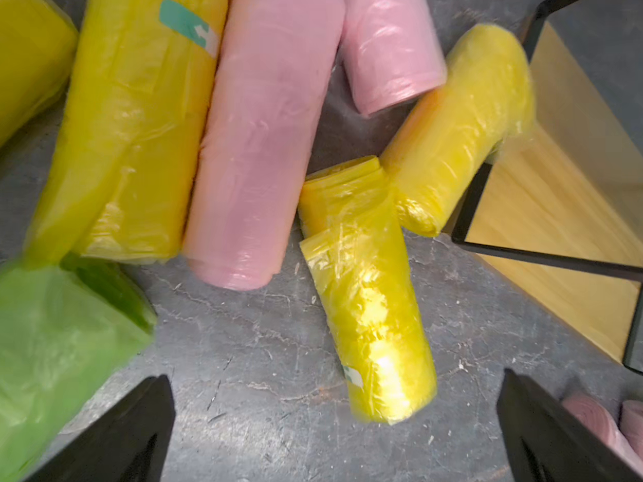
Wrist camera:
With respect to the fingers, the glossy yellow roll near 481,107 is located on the right.
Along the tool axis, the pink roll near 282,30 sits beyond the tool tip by 11.1 centimetres.
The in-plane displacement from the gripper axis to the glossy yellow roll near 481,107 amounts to 9.3 centimetres right and 4.2 centimetres up.
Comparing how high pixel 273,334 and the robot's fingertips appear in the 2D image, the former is higher.
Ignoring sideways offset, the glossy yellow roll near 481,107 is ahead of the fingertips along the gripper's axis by 15.1 centimetres.
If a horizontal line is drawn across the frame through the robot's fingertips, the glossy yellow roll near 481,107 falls above it.
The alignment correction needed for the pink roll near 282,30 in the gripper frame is 2.2 centimetres left and 8.3 centimetres up.
